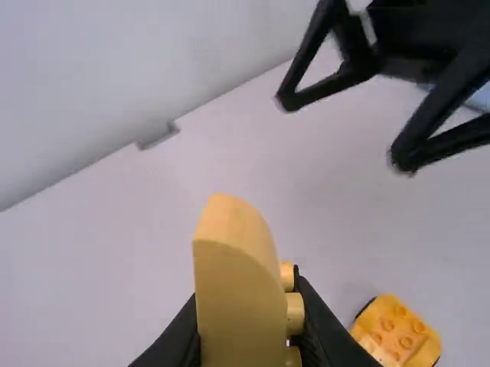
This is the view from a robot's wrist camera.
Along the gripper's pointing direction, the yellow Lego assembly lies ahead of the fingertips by 3.4 inches.
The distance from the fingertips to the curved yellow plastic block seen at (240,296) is 1.4 inches.
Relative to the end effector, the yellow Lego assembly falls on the right.
